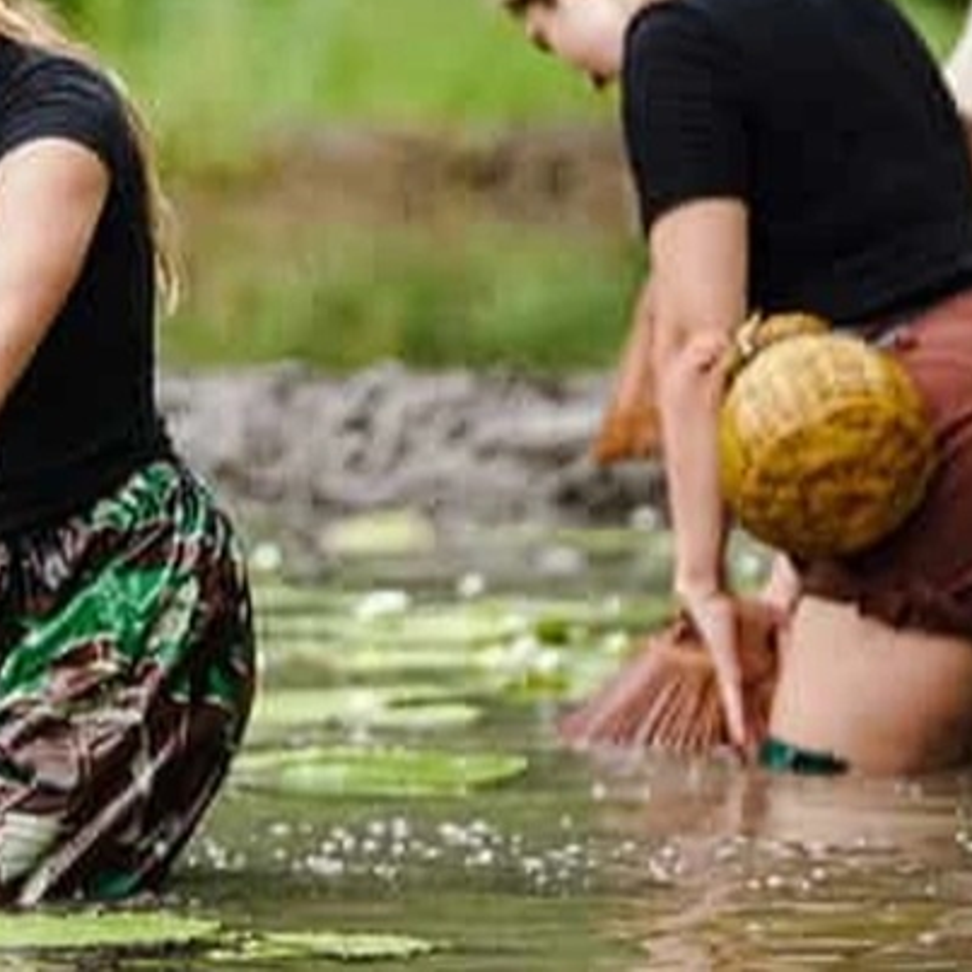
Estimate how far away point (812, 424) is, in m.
13.31
